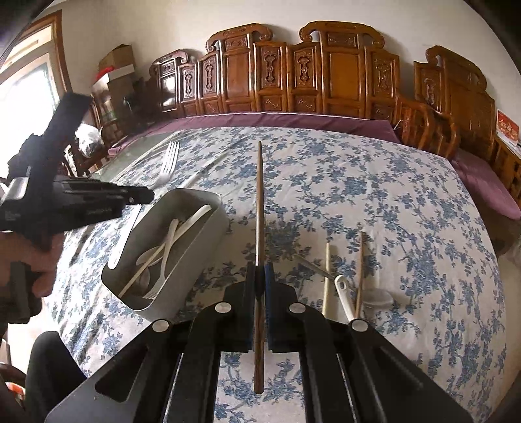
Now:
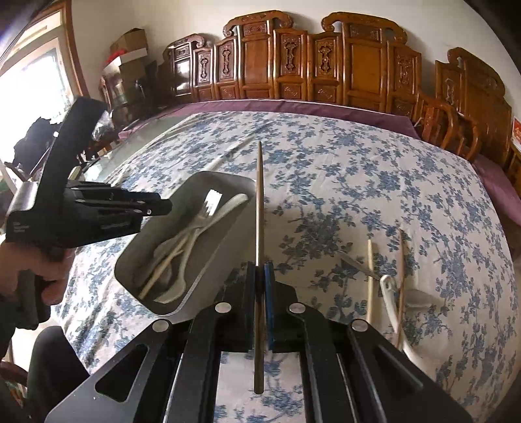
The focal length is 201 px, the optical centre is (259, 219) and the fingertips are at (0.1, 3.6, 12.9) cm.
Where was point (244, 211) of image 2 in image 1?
[209, 220]
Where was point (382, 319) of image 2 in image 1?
[339, 317]
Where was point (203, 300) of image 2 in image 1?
[177, 299]
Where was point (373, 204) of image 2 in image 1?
[336, 210]
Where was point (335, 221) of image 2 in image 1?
[296, 227]
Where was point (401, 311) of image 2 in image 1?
[359, 309]
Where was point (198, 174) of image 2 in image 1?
[173, 191]
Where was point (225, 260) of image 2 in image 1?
[195, 263]
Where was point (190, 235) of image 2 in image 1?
[166, 243]
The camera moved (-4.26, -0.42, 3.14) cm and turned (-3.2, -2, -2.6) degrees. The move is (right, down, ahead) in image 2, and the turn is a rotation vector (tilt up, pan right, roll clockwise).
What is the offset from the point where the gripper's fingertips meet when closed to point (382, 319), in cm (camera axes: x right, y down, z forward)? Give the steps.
In image 1: (339, 317)
Lens distortion: too large to triangulate
Depth ≈ 17.3 cm
Right of the camera ≈ 13.8 cm
Down from the camera ≈ 11.1 cm
Offset = (right, down, depth) - fingertips = (13.8, 11.1, 17.3) - (0.1, 3.6, 12.9) = (13.7, 7.5, 4.4) cm
Between the fingers? no
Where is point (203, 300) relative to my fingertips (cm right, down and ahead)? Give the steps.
In image 1: (177, 299)
Lens distortion: too large to triangulate
Depth ≈ 19.3 cm
Right of the camera ≈ -5.8 cm
Down from the camera ≈ 8.4 cm
Offset = (right, down, depth) - fingertips = (-5.8, 8.4, 19.3) - (0.1, 3.6, 12.9) = (-5.9, 4.8, 6.4) cm
Between the fingers? no
